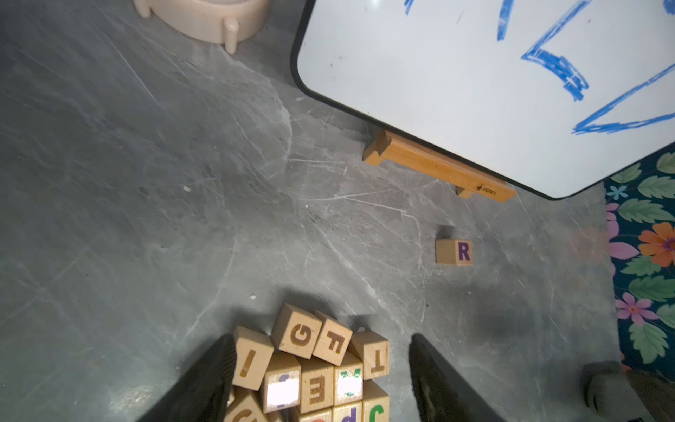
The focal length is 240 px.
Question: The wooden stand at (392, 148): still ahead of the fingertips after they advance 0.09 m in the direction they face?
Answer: Yep

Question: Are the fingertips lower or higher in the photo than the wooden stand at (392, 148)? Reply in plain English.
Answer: The fingertips are lower in the photo.

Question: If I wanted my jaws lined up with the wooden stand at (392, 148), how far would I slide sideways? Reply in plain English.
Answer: In the left-right direction, the wooden stand at (392, 148) is displaced from the claw by 2.4 in right.

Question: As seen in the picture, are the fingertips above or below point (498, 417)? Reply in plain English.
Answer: The fingertips appear above point (498, 417) in the picture.

